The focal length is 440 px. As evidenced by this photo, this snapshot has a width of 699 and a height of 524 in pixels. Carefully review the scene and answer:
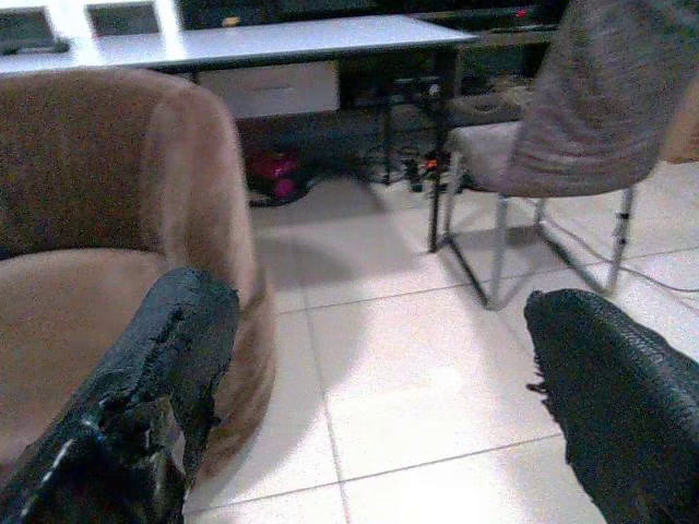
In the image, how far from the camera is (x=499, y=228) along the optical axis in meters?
1.199

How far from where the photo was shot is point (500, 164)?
47.12 inches

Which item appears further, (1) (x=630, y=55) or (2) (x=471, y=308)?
(2) (x=471, y=308)

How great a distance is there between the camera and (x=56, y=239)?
0.986 metres

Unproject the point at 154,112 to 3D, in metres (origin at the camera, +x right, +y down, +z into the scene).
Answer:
(-0.385, -0.287, 0.872)

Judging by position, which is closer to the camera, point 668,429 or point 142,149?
point 668,429

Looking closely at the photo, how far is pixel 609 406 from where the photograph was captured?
7.5 cm

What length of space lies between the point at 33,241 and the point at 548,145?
1.188 m

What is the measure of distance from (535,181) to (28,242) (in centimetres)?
119.3

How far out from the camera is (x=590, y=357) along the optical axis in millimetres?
80

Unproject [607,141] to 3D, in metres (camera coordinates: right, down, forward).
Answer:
(0.586, -0.266, 1.005)

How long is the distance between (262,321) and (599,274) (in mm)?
1129

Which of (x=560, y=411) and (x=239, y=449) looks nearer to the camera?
(x=560, y=411)

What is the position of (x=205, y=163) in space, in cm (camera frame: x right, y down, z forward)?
(-24.3, -16.1, 74.8)

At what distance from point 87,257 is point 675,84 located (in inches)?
51.10

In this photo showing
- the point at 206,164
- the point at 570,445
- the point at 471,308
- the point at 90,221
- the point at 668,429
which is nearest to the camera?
the point at 668,429

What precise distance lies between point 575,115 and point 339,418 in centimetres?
86.7

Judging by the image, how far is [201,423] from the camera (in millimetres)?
73

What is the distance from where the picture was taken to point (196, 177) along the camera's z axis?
73.9 cm

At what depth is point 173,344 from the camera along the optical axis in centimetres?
6.8

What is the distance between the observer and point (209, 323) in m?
0.080

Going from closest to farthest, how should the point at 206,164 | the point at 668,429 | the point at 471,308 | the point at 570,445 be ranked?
the point at 668,429
the point at 570,445
the point at 206,164
the point at 471,308
